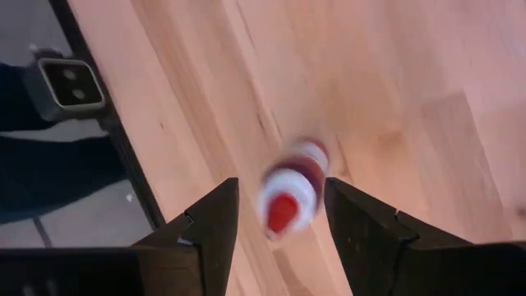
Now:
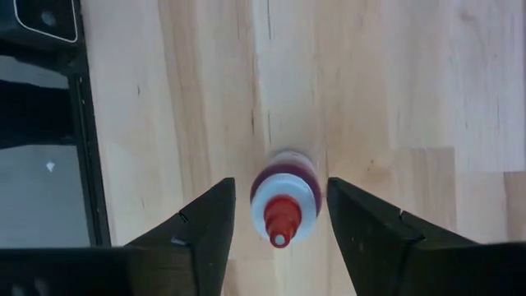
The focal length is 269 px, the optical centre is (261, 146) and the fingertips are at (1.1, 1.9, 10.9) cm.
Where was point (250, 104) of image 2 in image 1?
[253, 107]
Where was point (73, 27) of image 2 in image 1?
[98, 91]
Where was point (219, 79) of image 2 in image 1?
[221, 93]
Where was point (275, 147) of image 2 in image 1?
[287, 139]
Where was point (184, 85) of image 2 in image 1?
[194, 108]
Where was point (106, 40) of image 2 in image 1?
[126, 91]
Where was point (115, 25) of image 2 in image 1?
[128, 78]
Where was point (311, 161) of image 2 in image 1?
[321, 145]
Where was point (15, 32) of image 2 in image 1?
[59, 114]
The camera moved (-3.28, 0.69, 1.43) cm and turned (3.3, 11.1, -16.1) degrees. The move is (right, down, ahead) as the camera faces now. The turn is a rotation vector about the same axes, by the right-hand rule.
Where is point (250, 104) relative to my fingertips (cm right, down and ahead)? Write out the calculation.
Same point in image 1: (253, 107)
Lens distortion: small
With the camera's turn undone = (253, 107) rotated by (-3.3, -11.1, 16.1) degrees = (210, 114)
Shift in x = 210 − 250 = -40 px
Pixels from centre = 210 − 261 = -51 px
Depth = (focal length × move right − pixels from centre × move ahead) / shift = (269 × (-3.28) − (-51) × 1.43) / (-40) = (-882.32 − (-72.93)) / (-40) = -809.39 / (-40) = 20.2 cm
Right of the camera = (x − centre x) × depth / focal length = (250 − 261) × 20.2 / 269 = -0.8 cm
Down from the camera = (y − centre y) × depth / focal length = (104 − 146) × 20.2 / 269 = -3.2 cm
Offset = (right, down, depth) − fingertips = (-0.8, -3.2, 20.2) − (1.1, 1.9, 10.9) = (-1.9, -5.1, 9.3) cm
Would the fingertips close on that exact spot? no
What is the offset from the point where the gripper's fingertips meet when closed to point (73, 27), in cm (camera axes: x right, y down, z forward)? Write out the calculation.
Same point in image 1: (98, 91)
Lens distortion: small
With the camera's turn undone = (98, 91) rotated by (-3.3, -11.1, 16.1) degrees = (44, 44)
Shift in x = 44 − 73 = -29 px
Pixels from centre = 44 − 261 = -217 px
Depth = (focal length × move right − pixels from centre × move ahead) / shift = (269 × (-3.28) − (-217) × 1.43) / (-29) = (-882.32 − (-310.31)) / (-29) = -572.01 / (-29) = 19.7 cm
Right of the camera ≈ -14.0 cm
Down from the camera ≈ -8.8 cm
Offset = (right, down, depth) − fingertips = (-14.0, -8.8, 19.7) − (1.1, 1.9, 10.9) = (-15.1, -10.7, 8.8) cm
Would the fingertips close on that exact spot? no
